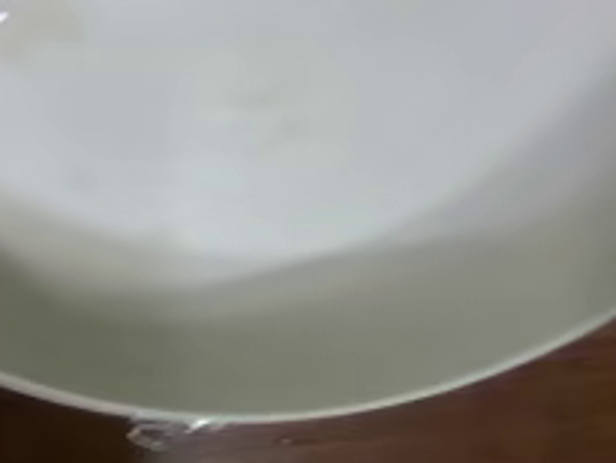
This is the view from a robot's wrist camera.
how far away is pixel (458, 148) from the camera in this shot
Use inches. Somewhere near 5.9in.
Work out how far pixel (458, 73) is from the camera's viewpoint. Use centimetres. The camera is 14.5cm from pixel (458, 73).
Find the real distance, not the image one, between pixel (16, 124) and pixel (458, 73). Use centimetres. It's about 7.1cm.
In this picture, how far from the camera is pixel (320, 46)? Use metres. The depth is 0.147m.
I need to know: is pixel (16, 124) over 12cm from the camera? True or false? True
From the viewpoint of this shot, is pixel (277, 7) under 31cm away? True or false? True
